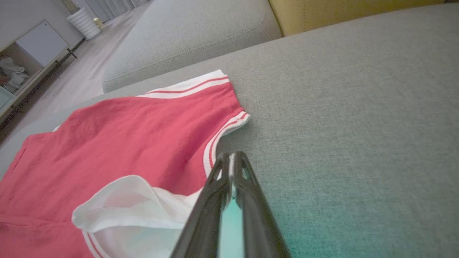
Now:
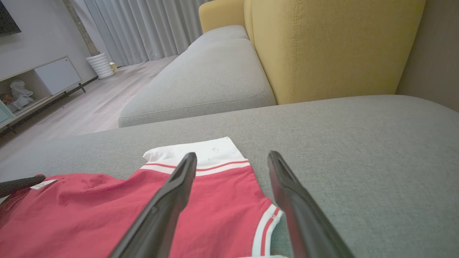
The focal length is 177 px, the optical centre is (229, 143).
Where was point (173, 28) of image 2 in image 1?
out of view
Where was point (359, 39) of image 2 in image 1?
out of view
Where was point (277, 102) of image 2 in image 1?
[282, 34]
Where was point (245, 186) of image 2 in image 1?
moved
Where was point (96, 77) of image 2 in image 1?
[84, 39]
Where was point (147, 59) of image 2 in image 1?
[132, 7]
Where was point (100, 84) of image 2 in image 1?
[90, 46]
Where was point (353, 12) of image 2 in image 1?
out of view
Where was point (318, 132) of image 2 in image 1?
[339, 71]
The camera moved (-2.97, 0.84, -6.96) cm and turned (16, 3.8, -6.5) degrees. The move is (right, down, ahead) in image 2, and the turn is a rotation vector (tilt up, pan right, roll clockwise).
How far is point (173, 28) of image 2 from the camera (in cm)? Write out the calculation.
Same point in image 1: out of view, so can't triangulate
Depth ≈ 320.9 cm
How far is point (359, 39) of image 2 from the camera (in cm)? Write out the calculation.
Same point in image 1: out of view, so can't triangulate
Depth ≈ 38.1 cm
